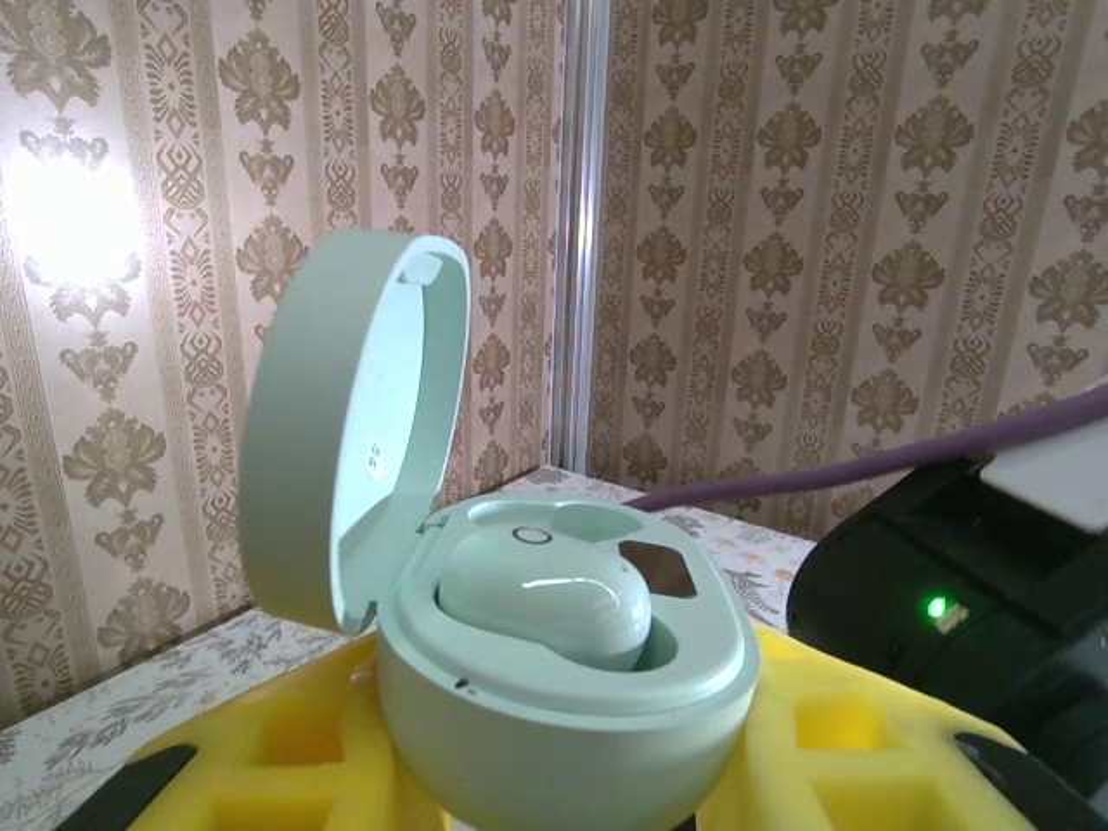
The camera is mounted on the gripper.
the charging case at x=521, y=736 ↔ the pale mint earbud at x=544, y=587 distance: 15 mm
camera-to-pale mint earbud distance: 65 mm
the pale mint earbud estimated length: 21 mm
